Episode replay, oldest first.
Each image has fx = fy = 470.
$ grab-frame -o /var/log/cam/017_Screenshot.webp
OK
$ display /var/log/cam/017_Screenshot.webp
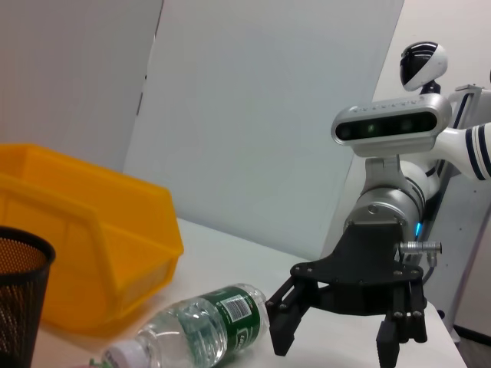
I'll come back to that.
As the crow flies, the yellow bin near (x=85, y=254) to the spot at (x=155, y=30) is twenty-two inches.
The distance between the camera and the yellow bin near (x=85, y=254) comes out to fifteen inches.
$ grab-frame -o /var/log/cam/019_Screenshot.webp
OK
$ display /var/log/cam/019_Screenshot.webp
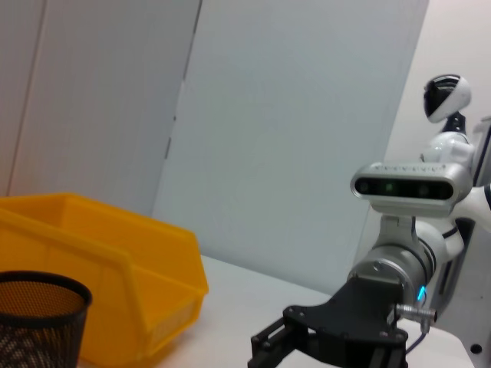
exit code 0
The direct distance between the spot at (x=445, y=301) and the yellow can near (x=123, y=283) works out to seventy-one inches.
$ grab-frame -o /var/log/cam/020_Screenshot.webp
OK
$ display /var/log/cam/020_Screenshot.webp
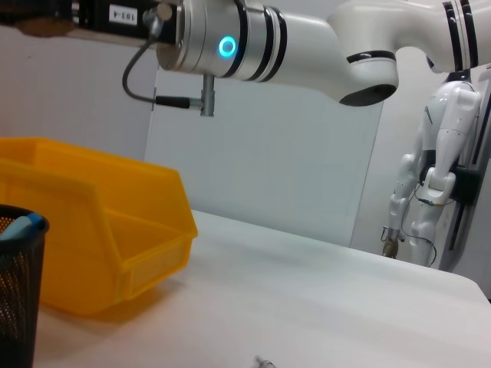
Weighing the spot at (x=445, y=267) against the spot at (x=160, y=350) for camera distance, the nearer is the spot at (x=160, y=350).
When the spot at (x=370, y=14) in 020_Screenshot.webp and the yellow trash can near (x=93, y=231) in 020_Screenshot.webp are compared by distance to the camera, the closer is the yellow trash can near (x=93, y=231) in 020_Screenshot.webp.
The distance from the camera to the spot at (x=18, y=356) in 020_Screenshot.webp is twelve inches.
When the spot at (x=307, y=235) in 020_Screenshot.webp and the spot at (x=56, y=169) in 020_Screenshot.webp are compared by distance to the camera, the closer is the spot at (x=56, y=169) in 020_Screenshot.webp.
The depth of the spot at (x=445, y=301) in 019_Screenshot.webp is seventy-five inches.
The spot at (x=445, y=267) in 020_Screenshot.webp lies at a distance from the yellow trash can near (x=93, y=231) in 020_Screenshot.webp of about seventy-one inches.
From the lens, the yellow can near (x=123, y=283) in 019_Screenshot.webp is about seventeen inches away.
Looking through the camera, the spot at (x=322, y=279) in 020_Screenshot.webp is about twenty-four inches away.
